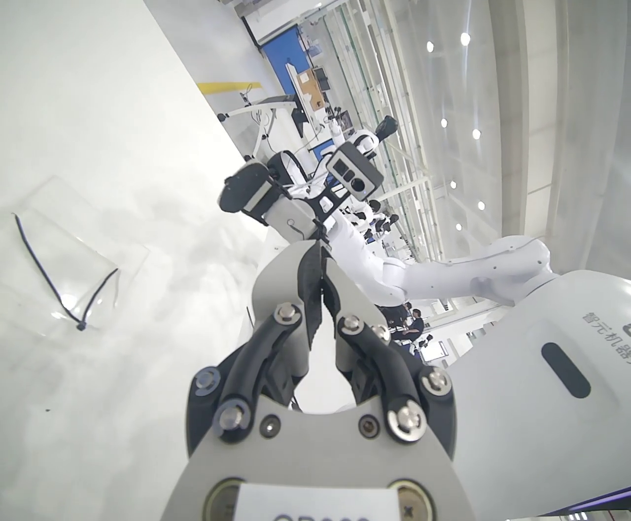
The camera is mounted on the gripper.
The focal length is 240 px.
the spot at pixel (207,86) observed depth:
2.126m.
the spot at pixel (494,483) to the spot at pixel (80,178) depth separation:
0.052m.
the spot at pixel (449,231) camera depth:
5.976m.
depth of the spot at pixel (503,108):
3.618m.
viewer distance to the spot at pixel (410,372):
0.074m.
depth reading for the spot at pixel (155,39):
0.422m.
